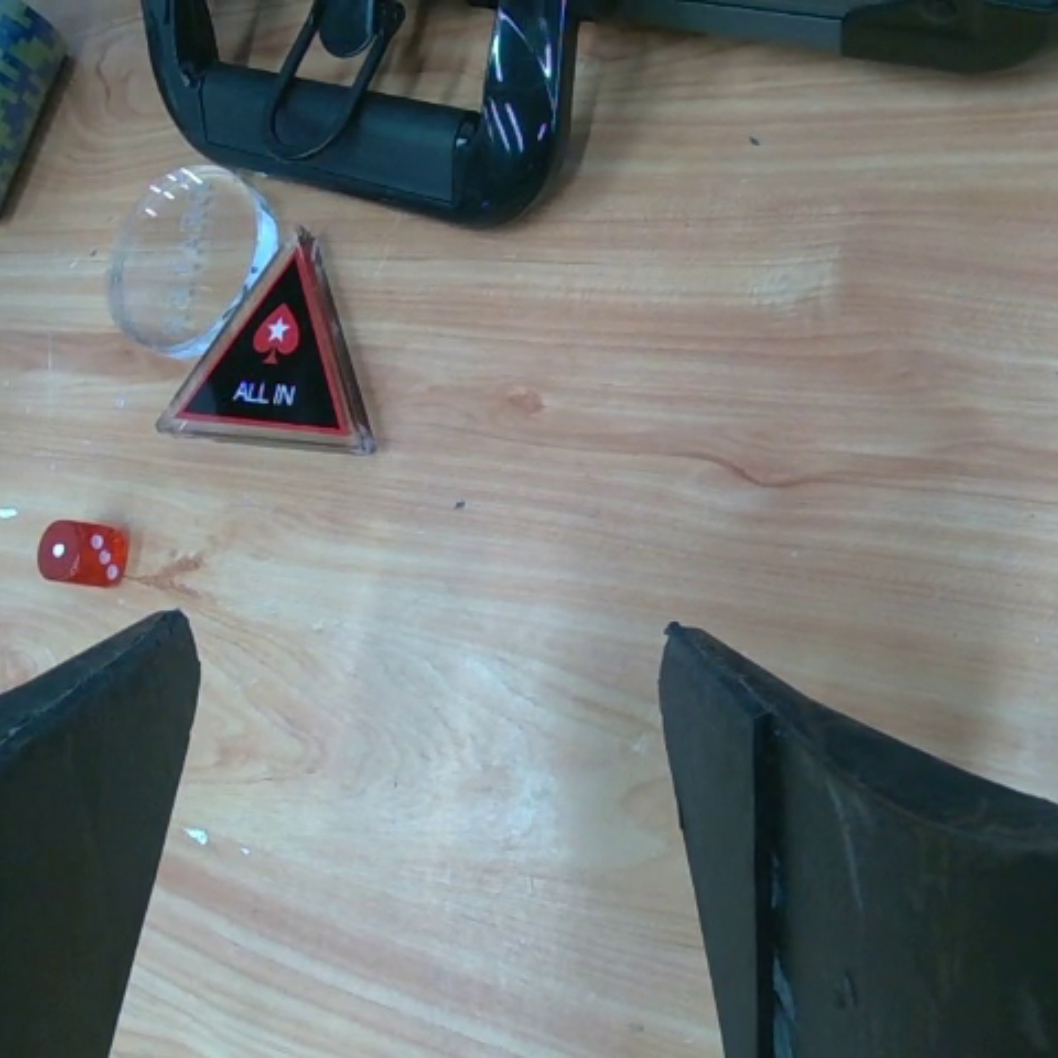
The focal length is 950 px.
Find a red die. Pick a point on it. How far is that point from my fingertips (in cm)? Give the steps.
Where the fingertips would meet: pixel (424, 639), depth ≈ 14.9 cm
Red die: pixel (84, 545), depth ≈ 26.4 cm
Ahead = object depth - fingertip depth = 26.4 - 14.9 = 11.5 cm
Right of the fingertips ≈ -10.0 cm
Down from the fingertips ≈ -1.2 cm
Distance = √(ahead² + right² + down²) = √(11.5² + (-10.0)² + (-1.2)²) = 15.3 cm
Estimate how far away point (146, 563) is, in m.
0.271
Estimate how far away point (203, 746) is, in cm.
25.2
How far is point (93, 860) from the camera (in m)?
0.108
